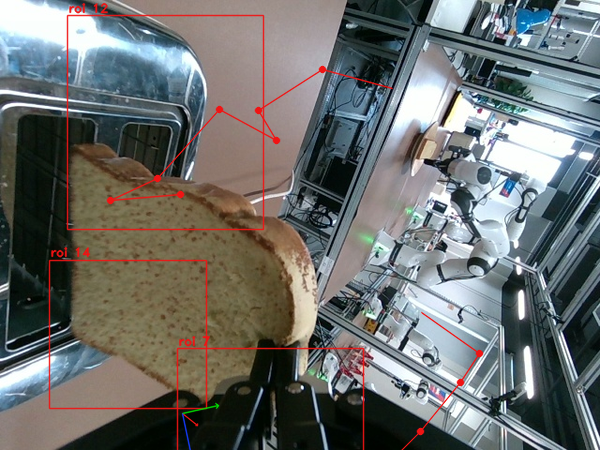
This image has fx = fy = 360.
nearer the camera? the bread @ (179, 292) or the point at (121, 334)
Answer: The closer one is the bread @ (179, 292).
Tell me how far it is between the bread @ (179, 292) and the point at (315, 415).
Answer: The distance is about 3.5 inches.
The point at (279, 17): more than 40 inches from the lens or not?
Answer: No.
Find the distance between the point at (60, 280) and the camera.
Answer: Estimated at 9.3 inches.
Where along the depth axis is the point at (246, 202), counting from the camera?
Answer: About 6.3 inches.
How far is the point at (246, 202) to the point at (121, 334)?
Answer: That's roughly 4.0 inches.
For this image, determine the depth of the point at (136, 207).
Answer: About 6.4 inches from the camera.
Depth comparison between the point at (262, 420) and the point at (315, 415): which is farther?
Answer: The more distant is the point at (262, 420).
